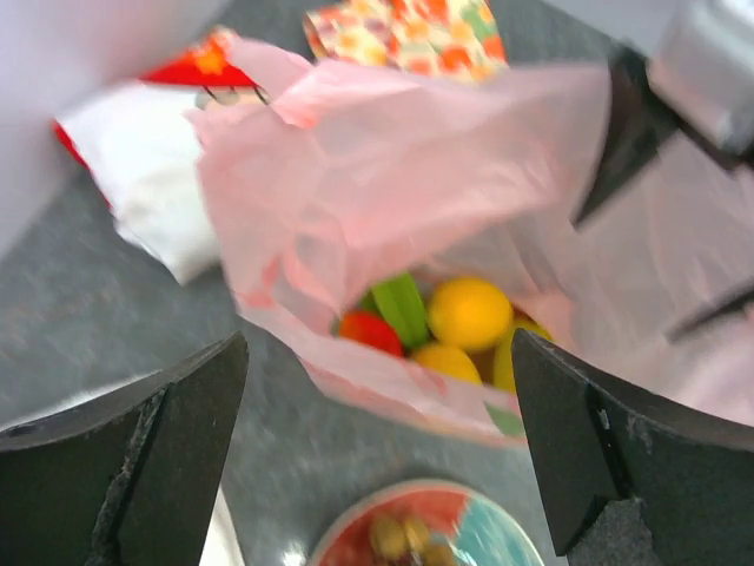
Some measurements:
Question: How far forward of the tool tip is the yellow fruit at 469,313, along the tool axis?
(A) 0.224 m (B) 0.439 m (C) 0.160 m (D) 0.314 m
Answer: (C) 0.160 m

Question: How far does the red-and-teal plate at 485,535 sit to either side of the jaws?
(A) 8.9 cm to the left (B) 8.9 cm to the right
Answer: (B) 8.9 cm to the right

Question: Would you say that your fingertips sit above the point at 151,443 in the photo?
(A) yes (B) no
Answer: (A) yes

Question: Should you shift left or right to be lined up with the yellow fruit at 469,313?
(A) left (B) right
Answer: (B) right

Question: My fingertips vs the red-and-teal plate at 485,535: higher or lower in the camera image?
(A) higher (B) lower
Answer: (A) higher

